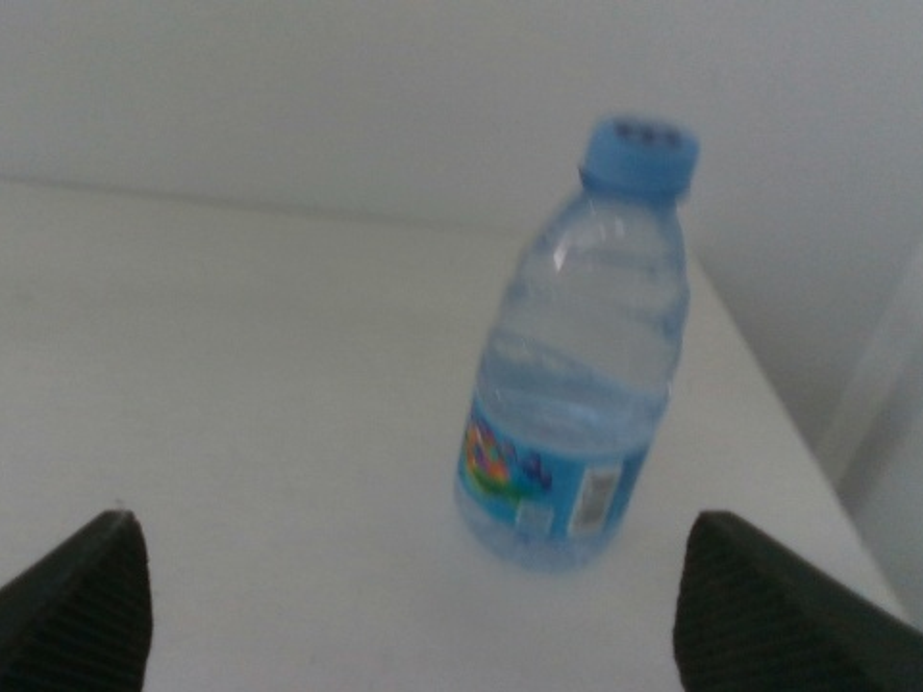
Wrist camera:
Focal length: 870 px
Q1. How much do the fingers need to go left or right to get in line with the bottle at (579,362)? Give it in centimeters.
A1. right: 6.1

